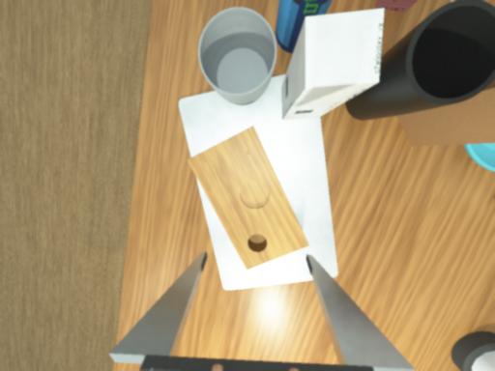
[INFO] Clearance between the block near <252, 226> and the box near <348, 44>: 41 millimeters
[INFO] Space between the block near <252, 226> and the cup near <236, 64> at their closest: 30 millimeters
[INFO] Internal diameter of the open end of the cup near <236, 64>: 80 millimeters
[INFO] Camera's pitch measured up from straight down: 11 degrees
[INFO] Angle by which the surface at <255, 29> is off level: 88 degrees
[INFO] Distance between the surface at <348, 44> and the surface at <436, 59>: 134 millimeters
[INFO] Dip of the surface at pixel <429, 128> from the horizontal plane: 90 degrees
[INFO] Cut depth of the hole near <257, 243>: 26 millimeters
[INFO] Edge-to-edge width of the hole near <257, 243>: 28 millimeters
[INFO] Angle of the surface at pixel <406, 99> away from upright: 2 degrees
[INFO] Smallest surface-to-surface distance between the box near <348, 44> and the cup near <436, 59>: 32 millimeters
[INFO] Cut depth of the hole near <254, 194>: 4 millimeters
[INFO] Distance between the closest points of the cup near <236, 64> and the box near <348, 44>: 15 millimeters
